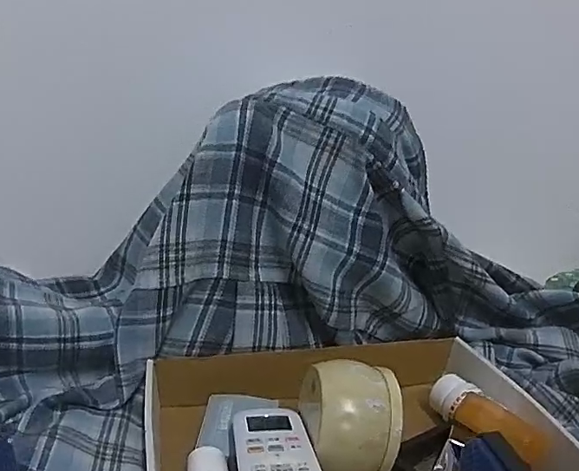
Roughly how far is the spot at pixel (100, 150) from the spot at pixel (353, 156) in the actual scene (m)? Answer in JSON.

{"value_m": 0.236}

Roughly how far is the spot at pixel (191, 291) from the spot at pixel (385, 330) in the actual scene (m)? Answer in JSON.

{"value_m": 0.160}

Roughly how far is the spot at pixel (521, 323) from the spot at pixel (483, 160) in the actual scene (m)? Answer in JSON.

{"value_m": 0.213}

